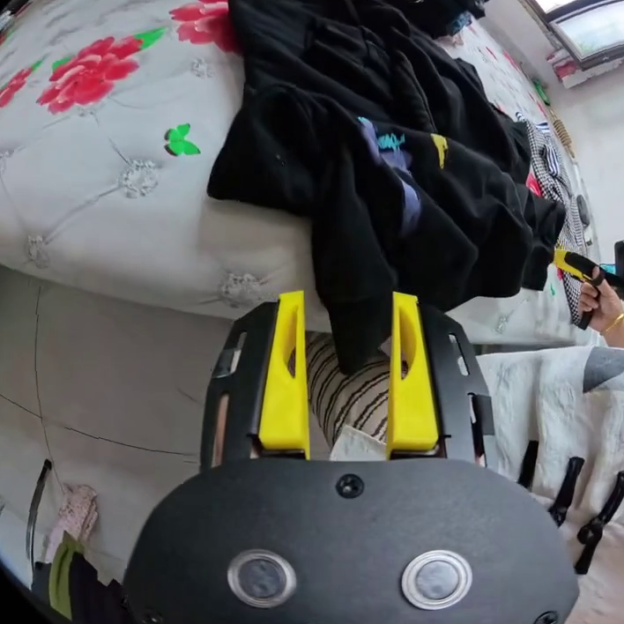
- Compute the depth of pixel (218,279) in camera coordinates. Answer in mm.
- 221 mm
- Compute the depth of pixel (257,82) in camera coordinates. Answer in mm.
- 191 mm
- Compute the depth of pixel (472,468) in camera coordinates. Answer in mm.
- 46 mm
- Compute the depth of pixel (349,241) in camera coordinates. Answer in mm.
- 196 mm
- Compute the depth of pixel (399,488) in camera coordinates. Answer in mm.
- 47 mm
